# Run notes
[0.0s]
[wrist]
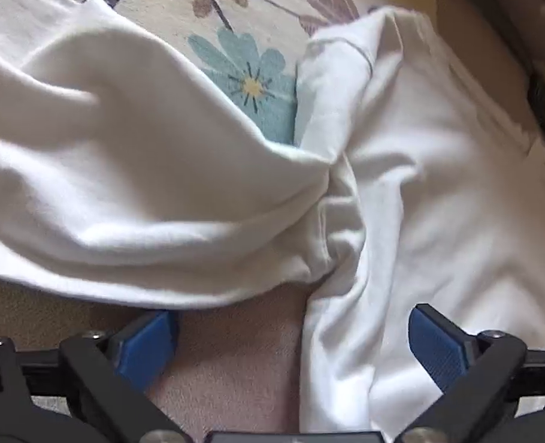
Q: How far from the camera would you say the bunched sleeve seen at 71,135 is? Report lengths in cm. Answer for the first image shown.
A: 13 cm
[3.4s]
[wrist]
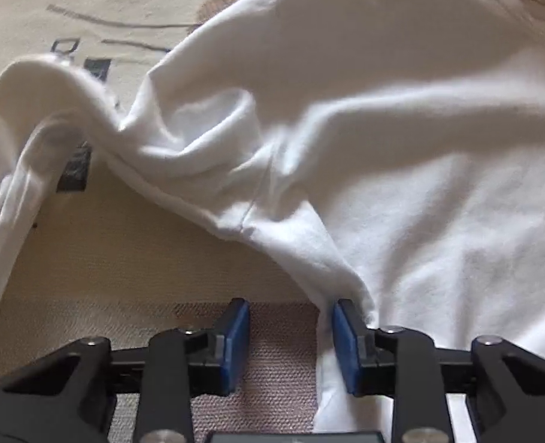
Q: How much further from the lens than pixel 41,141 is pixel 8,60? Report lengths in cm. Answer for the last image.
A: 5 cm
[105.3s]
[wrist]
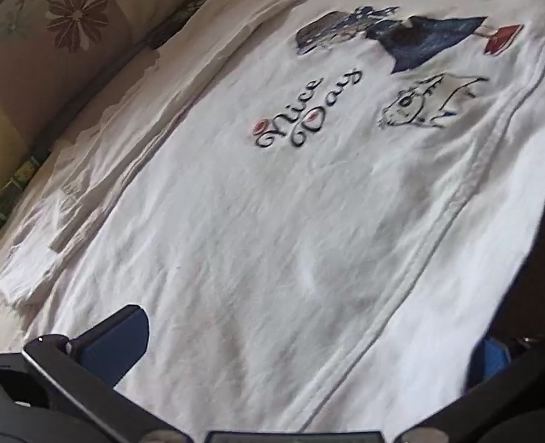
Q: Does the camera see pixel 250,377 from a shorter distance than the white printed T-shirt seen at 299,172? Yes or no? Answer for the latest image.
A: yes
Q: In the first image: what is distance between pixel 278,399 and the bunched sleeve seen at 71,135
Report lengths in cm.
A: 12 cm
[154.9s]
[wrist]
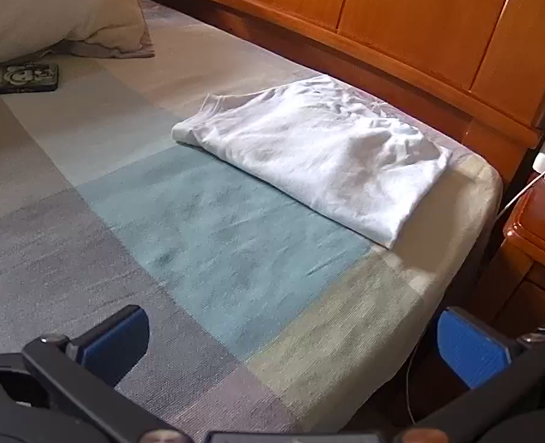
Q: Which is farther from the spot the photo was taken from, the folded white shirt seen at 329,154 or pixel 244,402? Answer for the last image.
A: the folded white shirt seen at 329,154
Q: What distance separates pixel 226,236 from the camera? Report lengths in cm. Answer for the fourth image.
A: 37 cm
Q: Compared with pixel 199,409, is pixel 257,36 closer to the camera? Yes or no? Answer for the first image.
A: no
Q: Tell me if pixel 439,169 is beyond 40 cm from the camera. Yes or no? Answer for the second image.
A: no
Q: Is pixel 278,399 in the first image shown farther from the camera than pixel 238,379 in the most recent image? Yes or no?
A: no
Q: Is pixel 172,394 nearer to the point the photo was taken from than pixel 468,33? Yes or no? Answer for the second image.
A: yes
